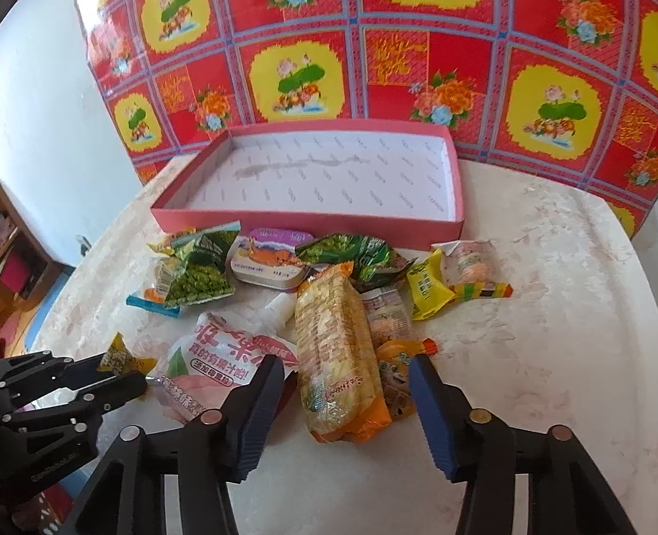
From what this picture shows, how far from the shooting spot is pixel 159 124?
0.367 metres

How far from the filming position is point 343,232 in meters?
0.209

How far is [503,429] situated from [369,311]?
0.102 metres

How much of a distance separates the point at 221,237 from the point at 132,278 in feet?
0.387

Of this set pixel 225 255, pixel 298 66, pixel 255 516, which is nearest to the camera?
pixel 255 516

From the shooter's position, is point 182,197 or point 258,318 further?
point 182,197

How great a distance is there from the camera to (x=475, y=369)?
0.476ft

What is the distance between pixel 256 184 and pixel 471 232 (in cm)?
21.5

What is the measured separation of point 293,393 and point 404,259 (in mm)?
112

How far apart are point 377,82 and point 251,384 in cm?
30.8

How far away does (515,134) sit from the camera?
0.829 ft

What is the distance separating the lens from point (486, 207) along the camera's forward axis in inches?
9.26

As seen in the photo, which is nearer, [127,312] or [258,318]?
[258,318]

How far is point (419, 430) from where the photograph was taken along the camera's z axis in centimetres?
12.9

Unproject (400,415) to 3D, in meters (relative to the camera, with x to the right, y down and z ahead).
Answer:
(0.036, 0.074, 0.130)

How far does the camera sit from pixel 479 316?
167 mm

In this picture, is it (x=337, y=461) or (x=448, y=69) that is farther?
(x=448, y=69)

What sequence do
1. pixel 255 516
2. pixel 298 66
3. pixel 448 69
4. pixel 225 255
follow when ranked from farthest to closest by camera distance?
pixel 298 66 → pixel 448 69 → pixel 225 255 → pixel 255 516

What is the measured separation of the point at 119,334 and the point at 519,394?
0.262 meters

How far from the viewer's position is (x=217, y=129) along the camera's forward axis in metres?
0.363

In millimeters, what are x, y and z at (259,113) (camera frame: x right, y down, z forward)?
(-92, -199, 332)

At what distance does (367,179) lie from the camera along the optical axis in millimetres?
274

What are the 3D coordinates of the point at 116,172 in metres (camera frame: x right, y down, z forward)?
(-0.468, -0.215, 0.489)
